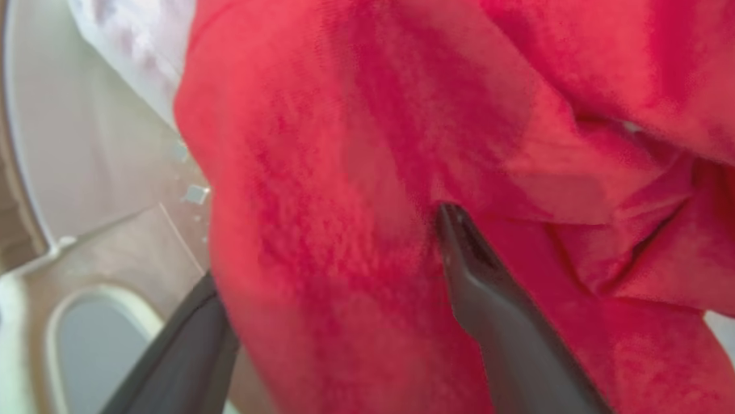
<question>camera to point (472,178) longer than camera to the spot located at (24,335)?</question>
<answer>yes</answer>
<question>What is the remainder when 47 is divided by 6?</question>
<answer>5</answer>
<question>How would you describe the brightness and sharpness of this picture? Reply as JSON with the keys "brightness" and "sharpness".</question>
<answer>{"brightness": "bright", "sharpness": "soft and somewhat blurry"}</answer>
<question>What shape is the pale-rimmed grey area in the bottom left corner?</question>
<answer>Rounded, like an oval or arch</answer>
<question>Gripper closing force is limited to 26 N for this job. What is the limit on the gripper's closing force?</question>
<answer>26 N</answer>
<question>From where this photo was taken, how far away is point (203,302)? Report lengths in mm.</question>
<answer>Point (203,302) sits about 72 millimeters away.</answer>
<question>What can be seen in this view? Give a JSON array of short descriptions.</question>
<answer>["red cloth", "white cloth", "two dark gripper fingers", "pale surface with a rounded grey area"]</answer>
